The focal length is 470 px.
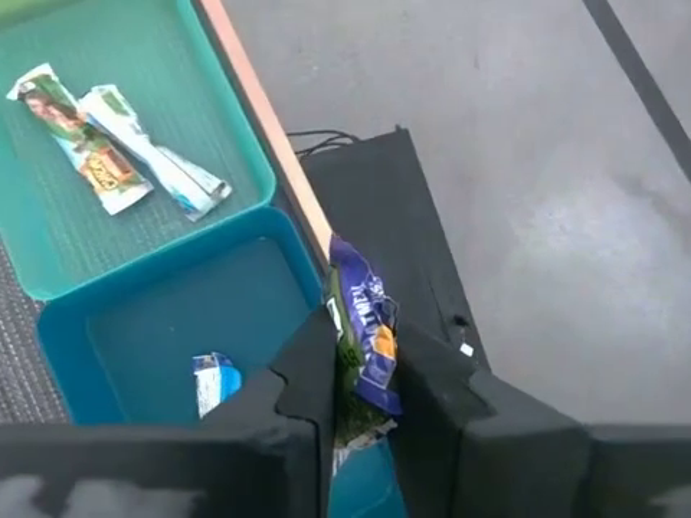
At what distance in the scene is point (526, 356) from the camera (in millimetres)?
1271

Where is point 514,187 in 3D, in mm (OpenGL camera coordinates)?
(464, 197, -1327)

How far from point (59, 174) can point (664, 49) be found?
1726mm

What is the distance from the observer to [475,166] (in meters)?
1.313

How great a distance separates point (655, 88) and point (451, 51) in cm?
63.4

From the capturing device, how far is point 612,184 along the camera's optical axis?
138.3 cm

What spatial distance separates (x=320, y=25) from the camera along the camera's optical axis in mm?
1282

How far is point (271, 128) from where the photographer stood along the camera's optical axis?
1.216 ft

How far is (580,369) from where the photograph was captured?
1.294 m

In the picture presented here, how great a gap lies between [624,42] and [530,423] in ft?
5.721

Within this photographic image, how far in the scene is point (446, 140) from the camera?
130.6 cm

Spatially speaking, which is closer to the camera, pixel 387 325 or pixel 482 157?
pixel 387 325

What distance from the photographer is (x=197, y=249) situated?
0.333m

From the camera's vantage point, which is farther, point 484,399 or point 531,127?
point 531,127

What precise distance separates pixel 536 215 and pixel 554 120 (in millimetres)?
289

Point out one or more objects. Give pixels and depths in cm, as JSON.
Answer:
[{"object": "blue-wrapped bar", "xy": [363, 334], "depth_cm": 8.6}]

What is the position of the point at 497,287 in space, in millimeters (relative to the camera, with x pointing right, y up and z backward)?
(402, -75, -1281)

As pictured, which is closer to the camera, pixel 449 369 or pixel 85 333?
pixel 449 369
